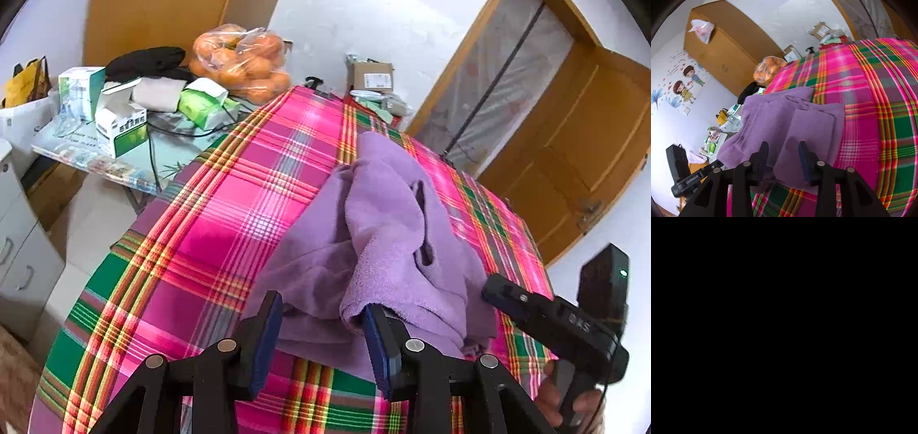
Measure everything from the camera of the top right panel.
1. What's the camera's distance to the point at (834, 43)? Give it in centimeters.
68.4 centimeters.
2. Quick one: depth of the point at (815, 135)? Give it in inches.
5.3 inches from the camera.
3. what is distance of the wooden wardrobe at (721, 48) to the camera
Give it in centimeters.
Roughly 75.4 centimeters.
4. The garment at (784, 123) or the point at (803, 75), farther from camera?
The point at (803, 75), by depth.
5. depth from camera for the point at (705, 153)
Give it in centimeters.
Somewhere near 90.9 centimeters.
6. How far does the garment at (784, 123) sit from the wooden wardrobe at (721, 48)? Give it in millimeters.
approx 1159 millimeters
